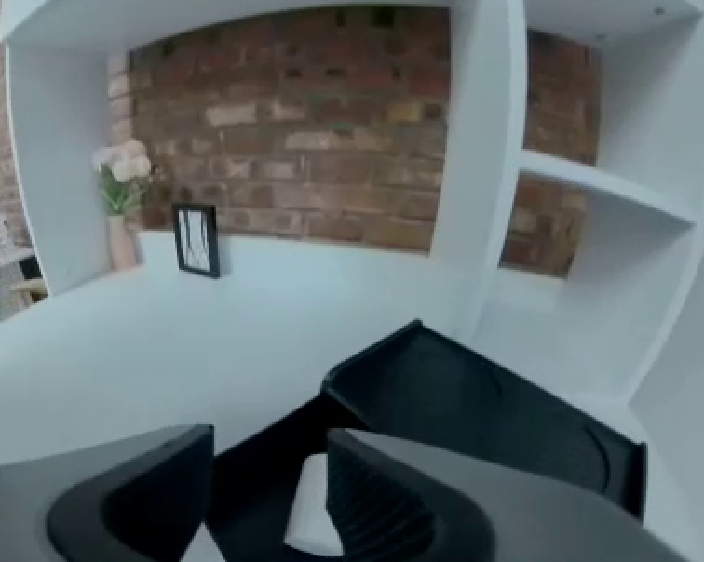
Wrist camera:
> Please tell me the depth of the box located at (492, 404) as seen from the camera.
21.1 cm
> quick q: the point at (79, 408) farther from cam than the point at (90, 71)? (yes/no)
no
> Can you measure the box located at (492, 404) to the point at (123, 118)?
90.6 cm
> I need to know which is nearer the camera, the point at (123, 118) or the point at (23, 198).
the point at (23, 198)
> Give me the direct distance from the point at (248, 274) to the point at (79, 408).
40.4 cm
